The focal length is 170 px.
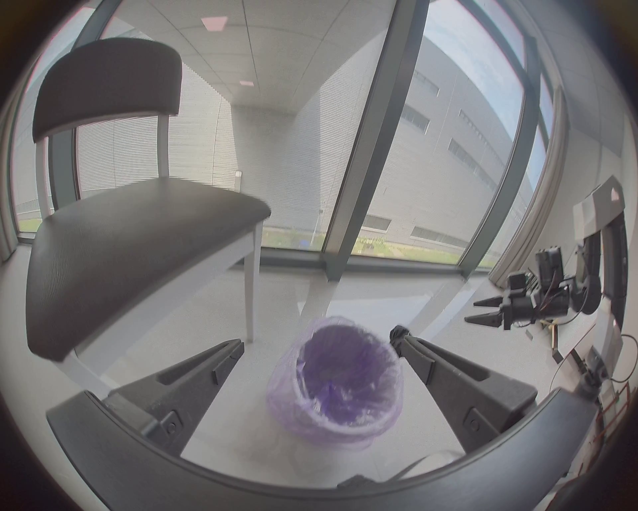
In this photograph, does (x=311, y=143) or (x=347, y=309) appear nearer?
(x=311, y=143)

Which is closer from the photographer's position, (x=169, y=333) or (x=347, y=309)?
(x=169, y=333)

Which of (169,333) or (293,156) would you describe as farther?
(293,156)

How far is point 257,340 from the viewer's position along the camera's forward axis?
520 mm

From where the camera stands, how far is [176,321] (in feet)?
1.52

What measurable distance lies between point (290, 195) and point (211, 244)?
22.75 inches

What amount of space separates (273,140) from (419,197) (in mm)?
814

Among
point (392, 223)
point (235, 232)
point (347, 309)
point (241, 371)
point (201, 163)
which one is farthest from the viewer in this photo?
point (392, 223)

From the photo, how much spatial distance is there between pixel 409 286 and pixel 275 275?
842 millimetres

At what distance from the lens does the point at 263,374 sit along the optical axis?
0.43 metres

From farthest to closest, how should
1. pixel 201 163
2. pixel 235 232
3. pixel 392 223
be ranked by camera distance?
pixel 392 223, pixel 201 163, pixel 235 232

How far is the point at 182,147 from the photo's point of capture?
47.7 centimetres

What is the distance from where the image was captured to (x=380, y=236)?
958mm

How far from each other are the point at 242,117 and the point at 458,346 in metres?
1.43

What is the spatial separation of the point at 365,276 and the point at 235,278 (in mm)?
714

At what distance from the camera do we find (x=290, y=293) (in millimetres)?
748

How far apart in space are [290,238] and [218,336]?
52.6 centimetres

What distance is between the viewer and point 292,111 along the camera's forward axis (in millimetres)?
526

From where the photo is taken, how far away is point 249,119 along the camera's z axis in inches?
19.77

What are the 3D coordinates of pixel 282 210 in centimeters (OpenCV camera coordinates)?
(-16.5, -20.4, 73.9)

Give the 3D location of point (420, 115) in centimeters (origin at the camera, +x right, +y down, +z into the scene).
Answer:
(48.9, -68.0, 60.5)

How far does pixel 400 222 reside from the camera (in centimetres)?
93.9

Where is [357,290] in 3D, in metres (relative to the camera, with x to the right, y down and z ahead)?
(0.198, 0.179, 0.886)
